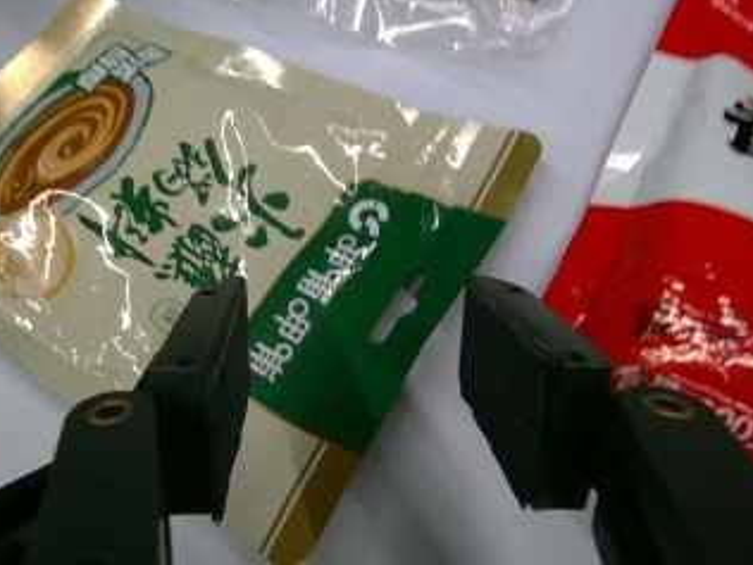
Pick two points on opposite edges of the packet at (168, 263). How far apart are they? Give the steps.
Actual span ≈ 12.9 cm
Edge pixels: (69, 400), (308, 73)
Span in the image = √((308 − 69)² + (400 − 73)²) = 405 px
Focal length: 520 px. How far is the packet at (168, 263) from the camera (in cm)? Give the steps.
Distance from the camera = focal length × actual span ÷ span in the image = 520 × 12.9 ÷ 405 = 16.6 cm
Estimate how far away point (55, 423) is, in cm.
14.1
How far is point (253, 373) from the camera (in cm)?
13.3
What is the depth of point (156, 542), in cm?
4.6
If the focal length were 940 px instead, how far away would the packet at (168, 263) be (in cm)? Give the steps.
Distance from the camera = focal length × actual span ÷ span in the image = 940 × 12.9 ÷ 405 = 29.9 cm
